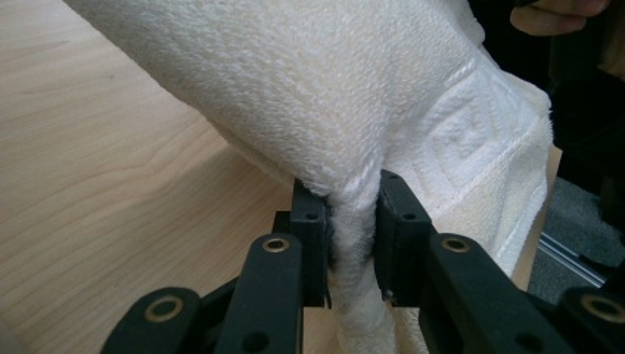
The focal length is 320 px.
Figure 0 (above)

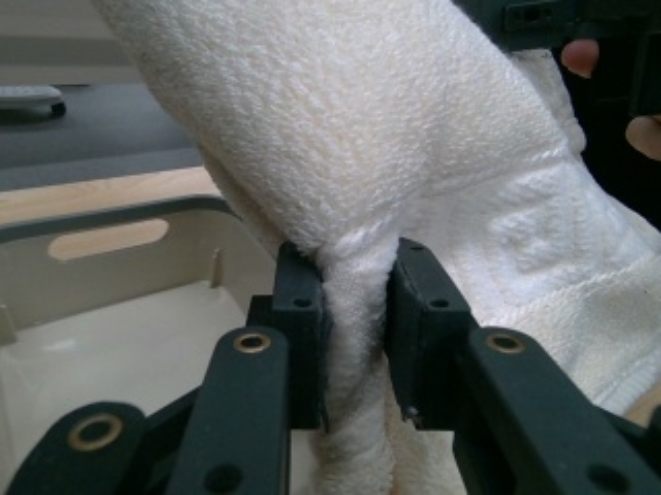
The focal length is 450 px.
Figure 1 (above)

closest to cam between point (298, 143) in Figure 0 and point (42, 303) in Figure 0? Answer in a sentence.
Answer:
Measured from the camera, the closer of point (298, 143) in Figure 0 and point (42, 303) in Figure 0 is point (298, 143) in Figure 0.
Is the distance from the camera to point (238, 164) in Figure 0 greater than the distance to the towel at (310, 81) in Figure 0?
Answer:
yes
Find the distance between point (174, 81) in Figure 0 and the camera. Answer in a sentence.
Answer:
From where the picture was taken, point (174, 81) in Figure 0 is about 7.3 cm away.
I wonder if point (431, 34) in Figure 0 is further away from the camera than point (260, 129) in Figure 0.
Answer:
yes
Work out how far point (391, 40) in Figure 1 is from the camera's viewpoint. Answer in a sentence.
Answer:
Relative to the camera, point (391, 40) in Figure 1 sits at a depth of 9.1 cm.
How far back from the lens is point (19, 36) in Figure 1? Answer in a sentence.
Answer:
From the lens, point (19, 36) in Figure 1 is about 109.3 cm away.
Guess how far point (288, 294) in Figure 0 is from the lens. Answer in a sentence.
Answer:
The camera sees point (288, 294) in Figure 0 at a depth of 5.6 cm.
